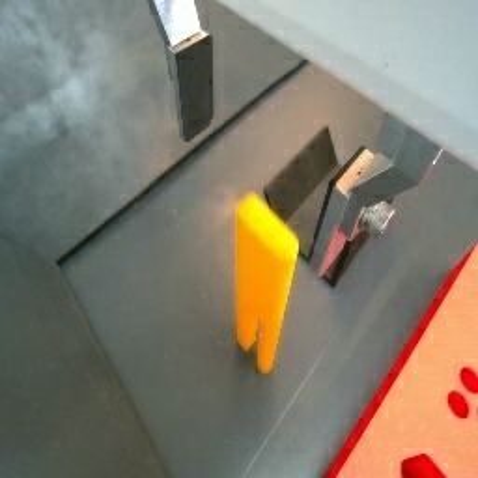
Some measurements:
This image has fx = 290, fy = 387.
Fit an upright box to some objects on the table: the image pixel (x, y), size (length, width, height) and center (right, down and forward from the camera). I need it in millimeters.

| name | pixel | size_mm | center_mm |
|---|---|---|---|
| yellow plastic block | [266, 249] | [41, 17, 152] | [15, 41, 222] |

